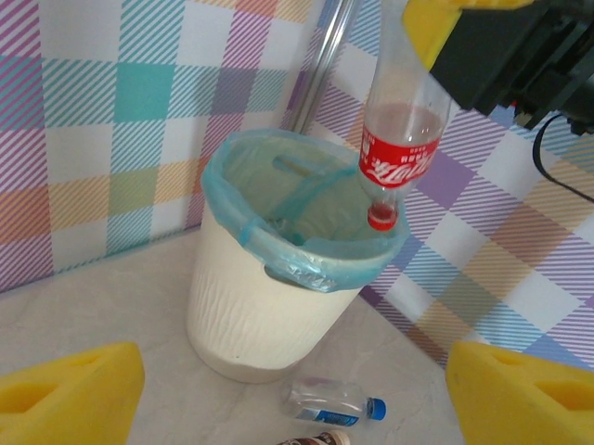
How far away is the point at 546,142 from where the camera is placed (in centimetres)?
57.8

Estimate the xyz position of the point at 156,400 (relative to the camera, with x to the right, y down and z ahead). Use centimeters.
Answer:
(-18.5, 24.1, 49.3)

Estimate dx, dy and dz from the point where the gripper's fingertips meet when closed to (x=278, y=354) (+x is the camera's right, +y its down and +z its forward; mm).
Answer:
(-19, 148, 415)

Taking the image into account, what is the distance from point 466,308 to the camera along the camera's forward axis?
729 millimetres

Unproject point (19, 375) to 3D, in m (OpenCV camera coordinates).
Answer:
(-0.054, 0.030, 0.072)

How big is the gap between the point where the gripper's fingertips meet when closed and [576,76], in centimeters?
20.4

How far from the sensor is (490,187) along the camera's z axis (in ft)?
2.117

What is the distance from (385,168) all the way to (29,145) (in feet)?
1.429

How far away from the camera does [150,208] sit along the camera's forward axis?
26.72 inches

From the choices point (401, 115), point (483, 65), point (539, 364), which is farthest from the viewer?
point (401, 115)

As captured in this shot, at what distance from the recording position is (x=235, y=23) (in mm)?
562

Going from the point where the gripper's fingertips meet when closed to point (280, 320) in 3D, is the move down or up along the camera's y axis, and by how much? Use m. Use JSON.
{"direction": "down", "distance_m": 0.083}

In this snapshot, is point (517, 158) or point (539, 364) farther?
point (517, 158)

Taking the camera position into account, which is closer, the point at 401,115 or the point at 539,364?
the point at 539,364

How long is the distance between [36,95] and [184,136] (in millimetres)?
238

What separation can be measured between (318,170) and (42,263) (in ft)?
1.527

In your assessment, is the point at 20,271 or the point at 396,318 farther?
the point at 396,318

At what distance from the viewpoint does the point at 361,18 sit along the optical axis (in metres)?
0.703

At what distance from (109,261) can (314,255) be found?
1.444ft

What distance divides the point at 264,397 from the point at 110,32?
538 millimetres

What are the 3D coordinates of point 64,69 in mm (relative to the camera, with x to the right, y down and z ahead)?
(-269, -183, 427)

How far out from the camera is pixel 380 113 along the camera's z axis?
275 mm

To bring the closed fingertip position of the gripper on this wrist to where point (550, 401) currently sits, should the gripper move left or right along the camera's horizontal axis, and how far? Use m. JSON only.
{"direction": "right", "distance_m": 0.043}

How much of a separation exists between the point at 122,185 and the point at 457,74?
0.543 metres

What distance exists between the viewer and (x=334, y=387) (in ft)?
1.830

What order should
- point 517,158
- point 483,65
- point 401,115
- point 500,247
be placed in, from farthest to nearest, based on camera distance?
point 500,247
point 517,158
point 401,115
point 483,65

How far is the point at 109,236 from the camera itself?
2.122ft
